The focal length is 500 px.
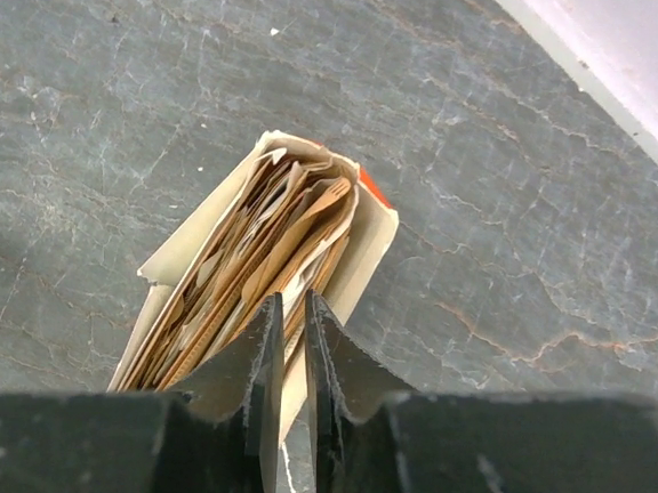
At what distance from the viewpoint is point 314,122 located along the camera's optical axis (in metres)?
0.305

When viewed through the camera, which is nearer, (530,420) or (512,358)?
(530,420)

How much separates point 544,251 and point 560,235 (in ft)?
0.054

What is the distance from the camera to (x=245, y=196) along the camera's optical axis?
0.544 ft

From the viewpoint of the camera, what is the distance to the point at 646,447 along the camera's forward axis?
0.107ft

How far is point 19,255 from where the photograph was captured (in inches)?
10.35

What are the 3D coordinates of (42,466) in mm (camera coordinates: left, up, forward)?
(18, -14, 30)

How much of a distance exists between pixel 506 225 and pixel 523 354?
0.086 m

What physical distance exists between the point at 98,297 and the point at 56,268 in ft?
0.092

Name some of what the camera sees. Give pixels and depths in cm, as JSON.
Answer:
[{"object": "orange box", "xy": [274, 249], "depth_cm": 17.0}]

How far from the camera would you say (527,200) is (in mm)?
337

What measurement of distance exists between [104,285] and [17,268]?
0.155 ft

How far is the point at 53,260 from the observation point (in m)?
0.267

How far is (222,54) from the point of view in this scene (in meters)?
0.293

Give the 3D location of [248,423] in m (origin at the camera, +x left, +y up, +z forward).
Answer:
(0.012, -0.026, 0.072)

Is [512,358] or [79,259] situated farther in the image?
[512,358]

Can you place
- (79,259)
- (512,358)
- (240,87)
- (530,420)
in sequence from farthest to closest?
(512,358)
(240,87)
(79,259)
(530,420)

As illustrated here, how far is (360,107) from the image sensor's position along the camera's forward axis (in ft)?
1.025
